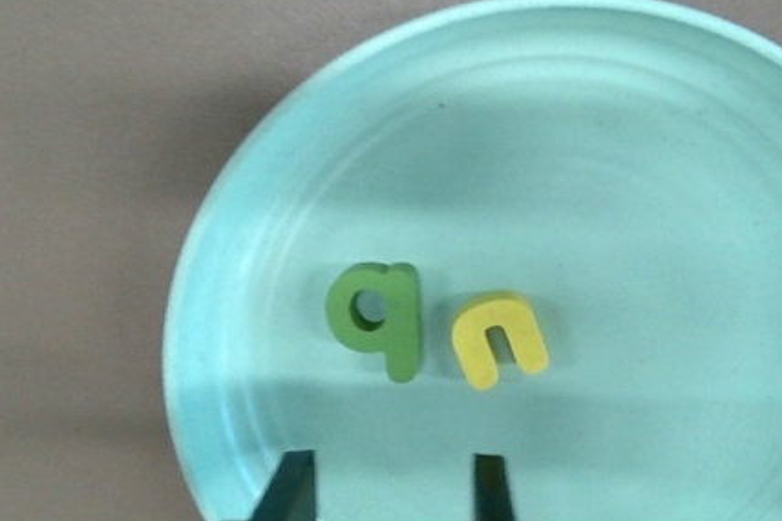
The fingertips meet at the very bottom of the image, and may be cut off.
To reach the green plate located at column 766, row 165, the hand has to go right.
The gripper's remaining advance to be level with the green plate is 2.1 cm.
In the gripper's frame, the green plate sits relative to its pointing line, up or down, at 7.7 cm up.
